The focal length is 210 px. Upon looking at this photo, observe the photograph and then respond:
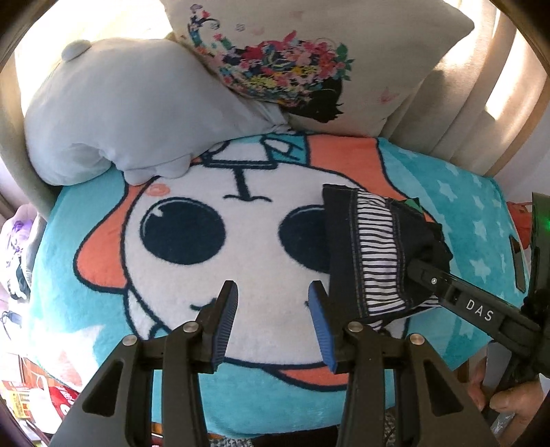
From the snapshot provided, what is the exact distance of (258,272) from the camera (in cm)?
21.0

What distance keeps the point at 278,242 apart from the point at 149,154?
7.86 inches

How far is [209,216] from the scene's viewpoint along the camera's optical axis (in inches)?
9.33

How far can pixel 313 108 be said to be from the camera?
243mm

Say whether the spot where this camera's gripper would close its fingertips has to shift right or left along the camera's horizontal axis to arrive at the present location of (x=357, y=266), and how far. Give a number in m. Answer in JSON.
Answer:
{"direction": "right", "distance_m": 0.076}

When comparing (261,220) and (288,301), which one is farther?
(261,220)

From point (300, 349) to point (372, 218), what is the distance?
0.473 feet

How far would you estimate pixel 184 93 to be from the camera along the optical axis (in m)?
0.193

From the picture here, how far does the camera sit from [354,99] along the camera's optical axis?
220mm

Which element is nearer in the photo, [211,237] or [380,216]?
[380,216]

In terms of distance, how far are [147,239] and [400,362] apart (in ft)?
0.827

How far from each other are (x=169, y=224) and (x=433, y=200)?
1.357ft

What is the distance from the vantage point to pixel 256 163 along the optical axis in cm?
27.7

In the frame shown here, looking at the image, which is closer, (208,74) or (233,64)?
(233,64)

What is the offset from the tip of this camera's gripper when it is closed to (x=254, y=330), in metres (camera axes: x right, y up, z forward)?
(-0.017, -0.058, 0.051)

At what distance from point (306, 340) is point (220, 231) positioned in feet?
0.477

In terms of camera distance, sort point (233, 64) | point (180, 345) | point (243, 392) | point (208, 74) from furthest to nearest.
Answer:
point (208, 74)
point (233, 64)
point (243, 392)
point (180, 345)

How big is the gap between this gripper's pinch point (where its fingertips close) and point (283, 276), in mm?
81

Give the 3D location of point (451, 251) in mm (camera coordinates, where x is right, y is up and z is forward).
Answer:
(284, -33, 247)

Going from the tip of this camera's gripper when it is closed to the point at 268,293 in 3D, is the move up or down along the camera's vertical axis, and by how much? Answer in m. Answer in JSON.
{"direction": "down", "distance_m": 0.026}

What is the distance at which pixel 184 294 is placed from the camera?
189 millimetres

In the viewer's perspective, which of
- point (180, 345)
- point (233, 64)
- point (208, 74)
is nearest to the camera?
point (180, 345)

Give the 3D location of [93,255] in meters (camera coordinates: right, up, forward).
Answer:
(-0.224, -0.030, 0.191)

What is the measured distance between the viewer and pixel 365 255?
0.589 feet

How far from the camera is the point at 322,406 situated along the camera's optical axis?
149 millimetres

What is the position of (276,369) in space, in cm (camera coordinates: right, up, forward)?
(0.3, -12.9, 16.7)

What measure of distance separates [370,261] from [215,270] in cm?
15.0
